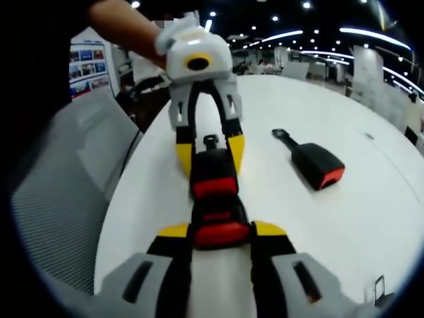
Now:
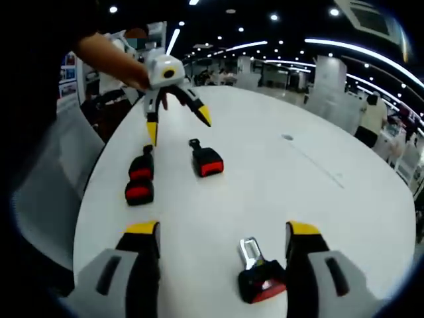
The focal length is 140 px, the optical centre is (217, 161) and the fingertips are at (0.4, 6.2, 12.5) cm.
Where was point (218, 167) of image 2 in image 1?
[336, 176]
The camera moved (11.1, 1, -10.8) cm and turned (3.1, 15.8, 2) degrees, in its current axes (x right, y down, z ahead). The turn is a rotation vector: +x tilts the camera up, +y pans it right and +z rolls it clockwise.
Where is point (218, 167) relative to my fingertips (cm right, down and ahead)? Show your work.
Match in image 1: (336, 176)
Lens distortion: too large to triangulate
Depth by eye ≈ 26.8 cm
Right of the camera = (x - centre x) * depth / focal length = (218 - 217) * 26.8 / 140 = 0.2 cm
Down from the camera = (y - centre y) * depth / focal length = (167 - 161) * 26.8 / 140 = 1.1 cm
Offset = (right, down, depth) - fingertips = (0.2, 1.1, 26.8) - (0.4, 6.2, 12.5) = (-0.2, -5.1, 14.3) cm
If I closed now, would that point be between the fingertips? no
